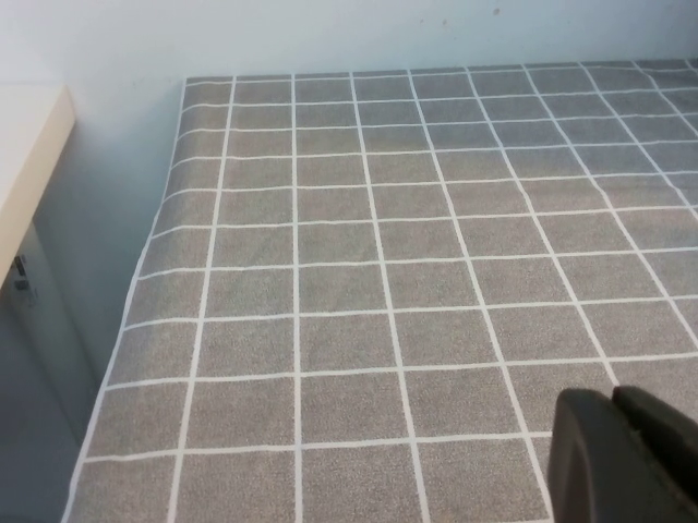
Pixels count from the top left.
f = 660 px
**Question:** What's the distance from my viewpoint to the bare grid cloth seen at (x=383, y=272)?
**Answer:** Looks like 0.371 m.

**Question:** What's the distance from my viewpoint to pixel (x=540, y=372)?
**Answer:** Looks like 0.315 m.

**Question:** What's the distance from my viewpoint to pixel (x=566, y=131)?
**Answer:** Looks like 0.492 m.

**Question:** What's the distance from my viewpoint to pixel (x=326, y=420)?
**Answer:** Looks like 0.294 m.

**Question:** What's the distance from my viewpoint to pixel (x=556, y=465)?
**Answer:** Looks like 0.110 m.

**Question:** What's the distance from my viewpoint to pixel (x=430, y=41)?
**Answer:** Looks like 0.566 m.

